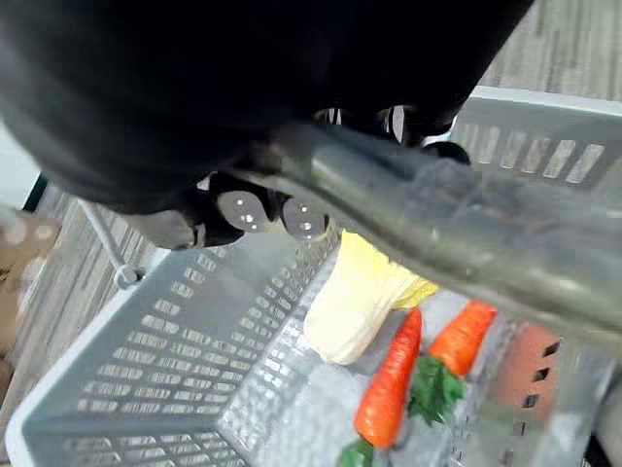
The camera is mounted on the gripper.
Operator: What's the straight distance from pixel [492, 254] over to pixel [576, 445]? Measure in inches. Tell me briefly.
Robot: Estimated: 5.5 inches.
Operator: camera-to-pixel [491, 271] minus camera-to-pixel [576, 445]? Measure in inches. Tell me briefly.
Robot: -2.8 inches.
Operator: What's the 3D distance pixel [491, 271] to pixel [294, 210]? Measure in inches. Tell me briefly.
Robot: roughly 2.1 inches
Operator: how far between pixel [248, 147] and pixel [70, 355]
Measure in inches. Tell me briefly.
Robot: About 8.7 inches.
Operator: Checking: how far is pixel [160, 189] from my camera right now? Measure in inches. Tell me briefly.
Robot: The depth is 2.7 inches.
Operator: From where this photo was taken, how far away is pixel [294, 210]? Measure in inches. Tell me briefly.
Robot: I'd estimate 3.4 inches.
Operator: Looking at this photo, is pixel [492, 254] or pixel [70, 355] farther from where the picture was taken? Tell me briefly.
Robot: That would be pixel [70, 355].
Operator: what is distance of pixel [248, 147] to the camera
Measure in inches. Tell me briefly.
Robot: 2.7 inches, roughly.
